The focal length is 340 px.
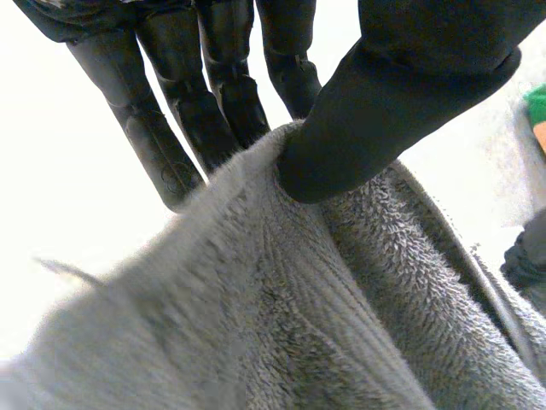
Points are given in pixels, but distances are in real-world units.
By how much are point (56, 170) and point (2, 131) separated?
11.2cm

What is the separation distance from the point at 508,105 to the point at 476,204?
420 mm

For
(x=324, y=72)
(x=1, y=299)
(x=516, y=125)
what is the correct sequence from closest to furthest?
(x=1, y=299) → (x=324, y=72) → (x=516, y=125)

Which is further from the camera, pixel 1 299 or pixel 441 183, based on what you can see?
pixel 441 183

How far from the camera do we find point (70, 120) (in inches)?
26.63

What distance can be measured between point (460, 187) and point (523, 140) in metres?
0.374

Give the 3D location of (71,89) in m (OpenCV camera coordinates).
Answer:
(-0.417, -0.244, 0.684)

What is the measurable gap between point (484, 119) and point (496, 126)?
0.057 m

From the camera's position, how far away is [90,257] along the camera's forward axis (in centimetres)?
65.8

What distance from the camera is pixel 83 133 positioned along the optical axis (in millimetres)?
684

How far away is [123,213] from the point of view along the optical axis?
0.691 m

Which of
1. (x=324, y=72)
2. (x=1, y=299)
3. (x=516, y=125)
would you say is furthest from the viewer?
(x=516, y=125)

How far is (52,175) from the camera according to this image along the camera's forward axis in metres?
0.656

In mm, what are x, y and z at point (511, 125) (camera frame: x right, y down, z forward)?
(837, -291, 1168)

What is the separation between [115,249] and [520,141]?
1332mm

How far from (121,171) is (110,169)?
0.070ft

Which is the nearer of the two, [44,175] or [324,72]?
[44,175]

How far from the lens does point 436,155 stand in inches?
40.47

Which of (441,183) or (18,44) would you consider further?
(441,183)

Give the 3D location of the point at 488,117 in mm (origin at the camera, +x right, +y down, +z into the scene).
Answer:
(732, -308, 1132)

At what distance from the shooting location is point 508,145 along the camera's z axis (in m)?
1.148

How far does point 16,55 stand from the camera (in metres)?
0.645

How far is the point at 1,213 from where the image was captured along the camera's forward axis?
2.019 feet
